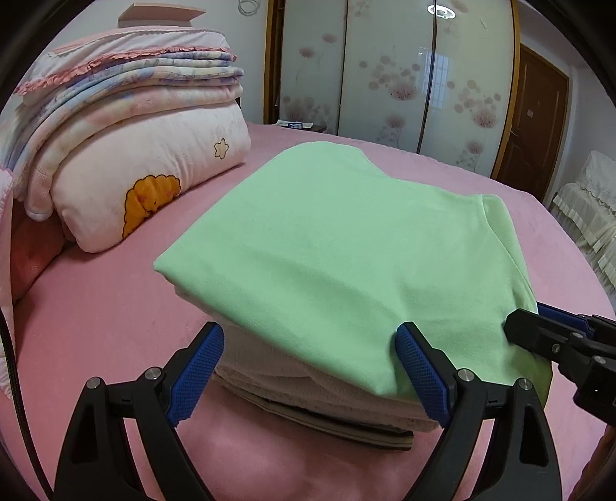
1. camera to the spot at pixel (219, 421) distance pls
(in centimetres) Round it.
20 cm.
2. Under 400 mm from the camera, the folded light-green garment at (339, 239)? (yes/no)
Yes.
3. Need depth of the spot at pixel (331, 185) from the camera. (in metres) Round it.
0.18 m.
